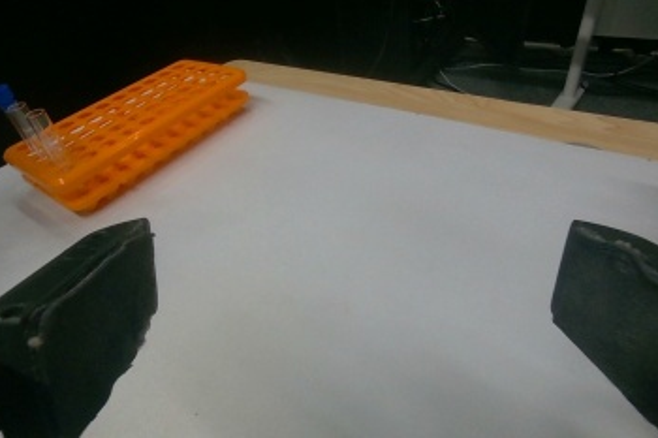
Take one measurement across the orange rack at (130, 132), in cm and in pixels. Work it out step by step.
Actual span ≈ 23.7 cm
Edge pixels: (36, 187), (243, 80)
Span in pixels = sqrt((243 - 36)^2 + (187 - 80)^2) = 233 px
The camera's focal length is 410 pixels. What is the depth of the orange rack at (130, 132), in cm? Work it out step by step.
Distance = focal length * actual span / span in pixels = 410 * 23.7 / 233 = 41.7 cm
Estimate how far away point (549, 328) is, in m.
0.23
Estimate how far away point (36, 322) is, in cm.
5.6
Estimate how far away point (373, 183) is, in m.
0.35
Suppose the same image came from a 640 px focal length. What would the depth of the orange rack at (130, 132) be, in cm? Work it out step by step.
Distance = focal length * actual span / span in pixels = 640 * 23.7 / 233 = 65.1 cm
